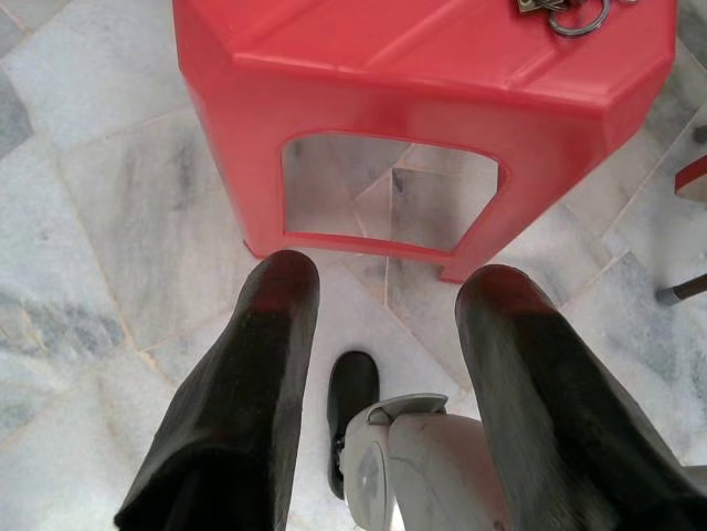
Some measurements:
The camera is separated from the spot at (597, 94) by 0.236 meters.
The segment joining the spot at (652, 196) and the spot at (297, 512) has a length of 0.713 meters.
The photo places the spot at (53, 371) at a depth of 0.630 meters.
